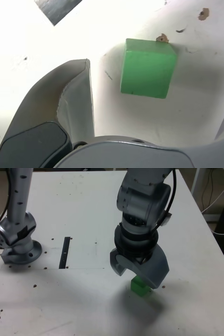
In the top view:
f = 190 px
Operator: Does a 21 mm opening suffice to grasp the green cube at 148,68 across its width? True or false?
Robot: False.
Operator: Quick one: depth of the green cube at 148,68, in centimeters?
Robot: The green cube at 148,68 sits about 15.5 cm away.
